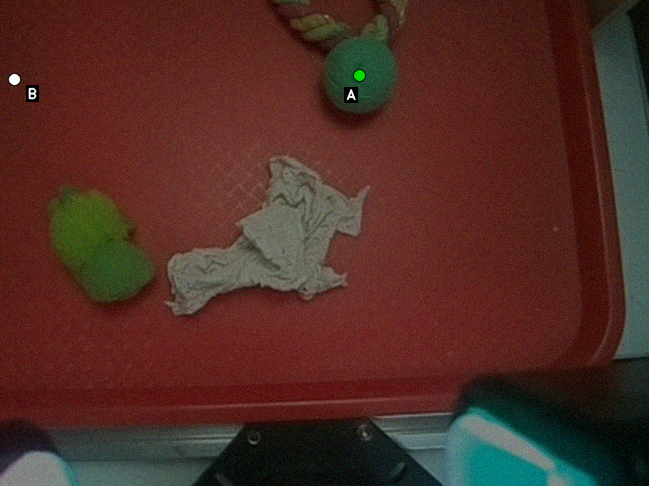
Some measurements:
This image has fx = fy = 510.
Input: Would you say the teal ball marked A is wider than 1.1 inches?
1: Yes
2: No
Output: 1
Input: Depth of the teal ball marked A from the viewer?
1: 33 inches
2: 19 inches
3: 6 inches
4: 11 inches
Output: 4
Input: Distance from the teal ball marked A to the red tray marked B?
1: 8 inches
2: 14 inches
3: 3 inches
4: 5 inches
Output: 1
